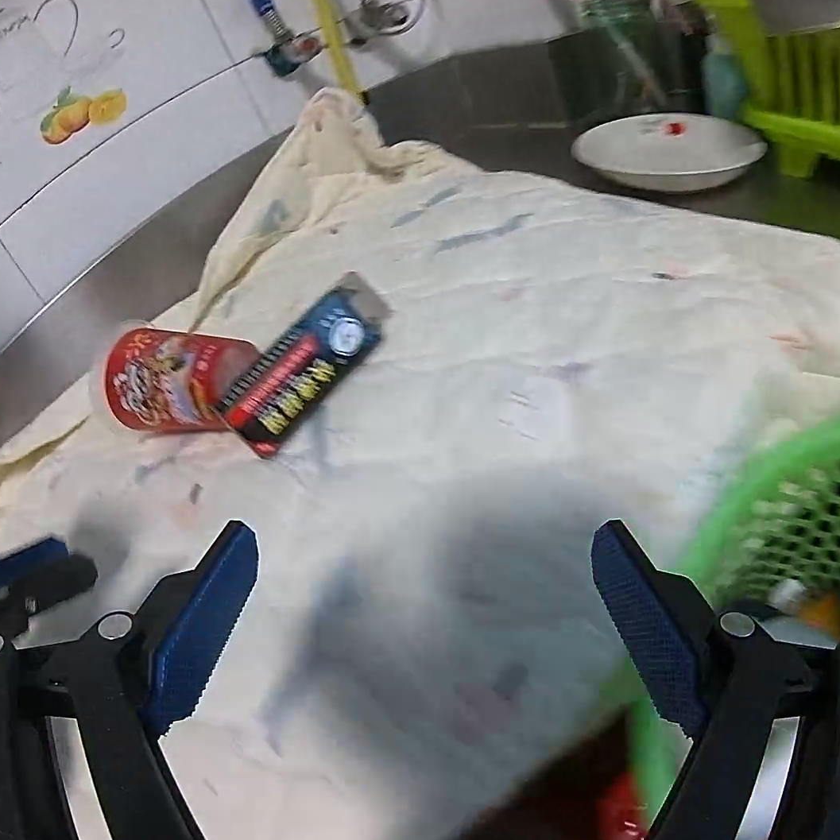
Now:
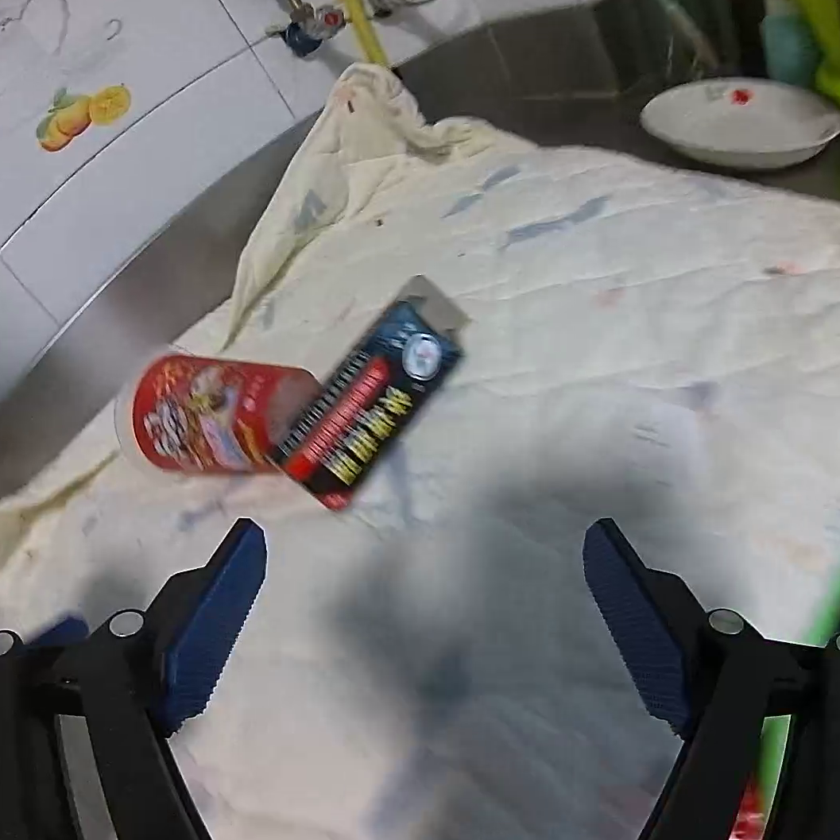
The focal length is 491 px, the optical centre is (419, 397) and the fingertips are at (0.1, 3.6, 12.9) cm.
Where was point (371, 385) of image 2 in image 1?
[302, 355]
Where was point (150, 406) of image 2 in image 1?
[120, 367]
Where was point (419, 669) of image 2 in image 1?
[318, 587]
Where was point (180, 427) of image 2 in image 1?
[143, 385]
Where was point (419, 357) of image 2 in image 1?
[344, 336]
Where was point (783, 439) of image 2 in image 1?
[645, 408]
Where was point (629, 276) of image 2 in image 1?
[534, 278]
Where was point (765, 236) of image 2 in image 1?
[661, 246]
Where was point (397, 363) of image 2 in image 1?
[325, 340]
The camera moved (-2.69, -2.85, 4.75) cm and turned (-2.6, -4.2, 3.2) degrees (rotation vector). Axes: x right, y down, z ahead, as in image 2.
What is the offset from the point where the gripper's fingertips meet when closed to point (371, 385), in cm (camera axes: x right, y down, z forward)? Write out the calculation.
Match in image 1: (302, 355)
Lens distortion: small
Without the rotation = (302, 355) rotated by (2.6, 4.2, -3.2) degrees = (336, 339)
Disparity in y = 339 - 385 = -46 px
Pixels from centre = 339 - 397 = -58 px
Depth = (focal length · move down - pixels from centre · move ahead) / disparity = (491 · (-2.85) - (-58) · 4.75) / (-46) = (-1399.35 - (-275.5)) / (-46) = -1123.85 / (-46) = 24.4 cm
Right of the camera = (x - centre x) · depth / focal length = (371 - 419) · 24.4 / 491 = -2.4 cm
Down from the camera = (y - centre y) · depth / focal length = (385 - 397) · 24.4 / 491 = -0.6 cm
Offset = (right, down, depth) - fingertips = (-2.4, -0.6, 24.4) - (0.1, 3.6, 12.9) = (-2.5, -4.2, 11.5) cm
Between the fingers? no
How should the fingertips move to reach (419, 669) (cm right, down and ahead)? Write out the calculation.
Match in image 1: (318, 587)
Lens distortion: too large to triangulate
Estimated depth ≈ 17.1 cm
Right of the camera ≈ 0.0 cm
Down from the camera ≈ 10.7 cm
Offset = (right, down, depth) - fingertips = (0.0, 10.7, 17.1) - (0.1, 3.6, 12.9) = (-0.1, 7.1, 4.2) cm
Between the fingers? no
